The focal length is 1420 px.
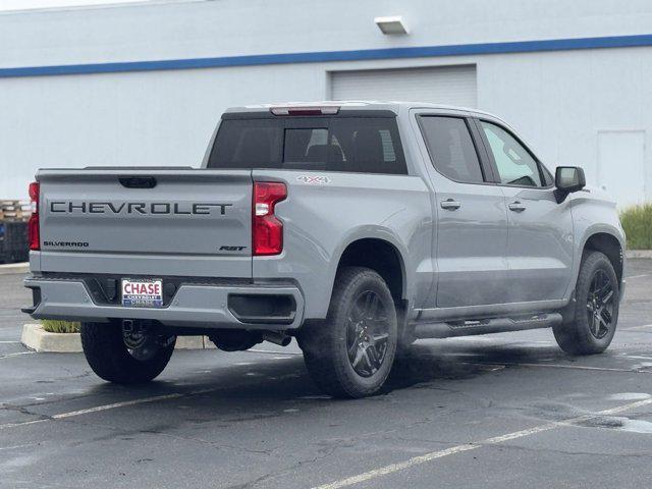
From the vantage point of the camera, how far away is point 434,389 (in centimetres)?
1020

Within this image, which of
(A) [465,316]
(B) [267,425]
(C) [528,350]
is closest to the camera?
(B) [267,425]

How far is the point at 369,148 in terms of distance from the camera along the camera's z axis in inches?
420

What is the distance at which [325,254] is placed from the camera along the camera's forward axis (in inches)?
365

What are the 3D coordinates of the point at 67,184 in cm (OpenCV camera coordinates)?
(-175, -40, 962)

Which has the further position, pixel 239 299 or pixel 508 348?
pixel 508 348

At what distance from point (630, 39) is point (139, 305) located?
24618 mm

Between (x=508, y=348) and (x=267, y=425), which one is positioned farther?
(x=508, y=348)

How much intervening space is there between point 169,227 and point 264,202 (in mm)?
712

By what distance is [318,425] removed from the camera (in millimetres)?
8672

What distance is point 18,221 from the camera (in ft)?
102

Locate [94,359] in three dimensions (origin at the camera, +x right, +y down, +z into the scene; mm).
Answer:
(-1712, 846, 10492)

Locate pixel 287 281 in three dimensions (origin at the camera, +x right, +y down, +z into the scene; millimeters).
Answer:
(-244, 237, 9062)

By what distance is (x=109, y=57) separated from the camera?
128 feet

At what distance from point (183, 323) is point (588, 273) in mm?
4446

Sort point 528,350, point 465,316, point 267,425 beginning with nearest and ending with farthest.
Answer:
point 267,425 → point 465,316 → point 528,350

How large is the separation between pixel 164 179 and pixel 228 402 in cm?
162

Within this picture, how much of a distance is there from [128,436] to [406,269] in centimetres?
264

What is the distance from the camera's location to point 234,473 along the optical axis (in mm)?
7207

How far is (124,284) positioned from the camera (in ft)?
30.8

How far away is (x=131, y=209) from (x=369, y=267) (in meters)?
1.84

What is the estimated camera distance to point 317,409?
9.36m

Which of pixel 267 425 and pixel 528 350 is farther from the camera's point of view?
pixel 528 350
